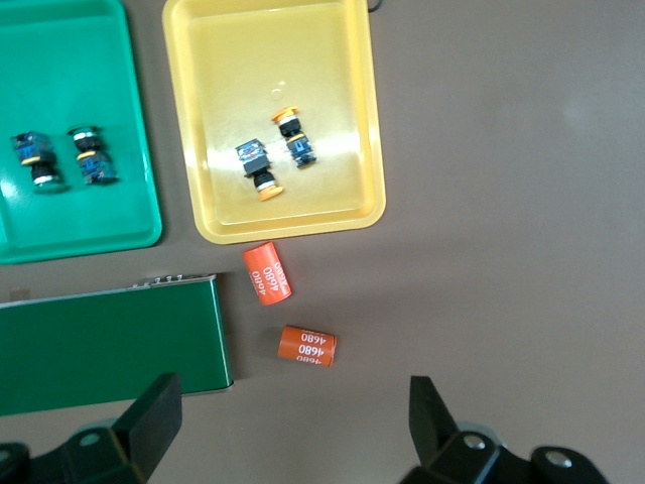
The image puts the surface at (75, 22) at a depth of 52.2 cm.
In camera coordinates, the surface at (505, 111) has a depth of 55.2 cm.
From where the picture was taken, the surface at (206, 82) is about 53.6 cm away.
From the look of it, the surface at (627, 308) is 59.9 cm from the camera.
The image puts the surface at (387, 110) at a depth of 54.6 cm.
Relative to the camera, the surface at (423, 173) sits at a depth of 56.1 cm.
